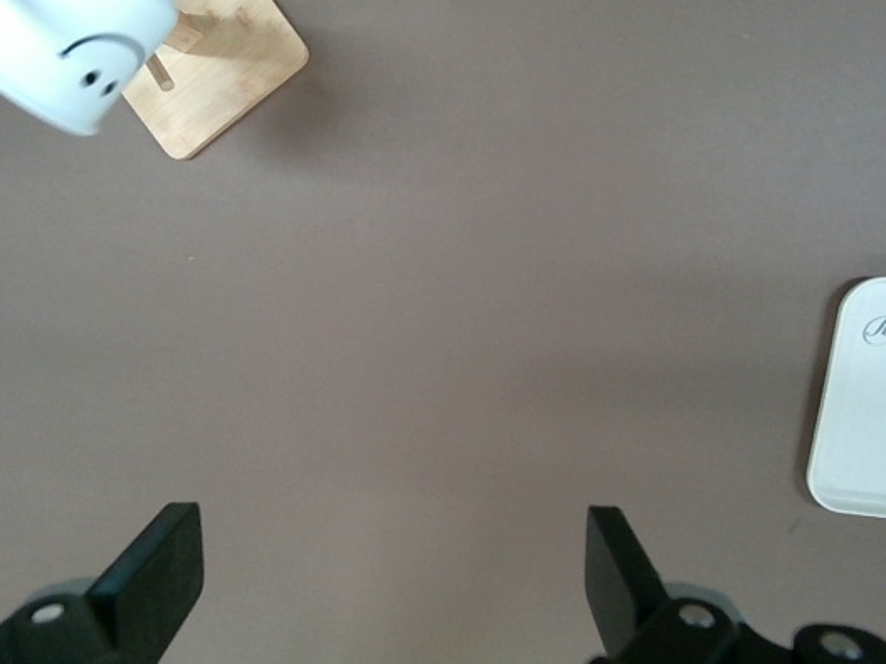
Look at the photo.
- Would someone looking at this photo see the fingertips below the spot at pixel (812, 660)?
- No.
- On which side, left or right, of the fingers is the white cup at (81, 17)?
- Left for the white cup at (81, 17).
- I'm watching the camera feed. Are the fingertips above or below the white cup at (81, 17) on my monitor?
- In the photo, the fingertips are below the white cup at (81, 17).
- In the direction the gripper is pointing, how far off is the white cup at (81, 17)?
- Roughly 16.7 centimeters.
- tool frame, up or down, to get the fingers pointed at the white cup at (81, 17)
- Go up.
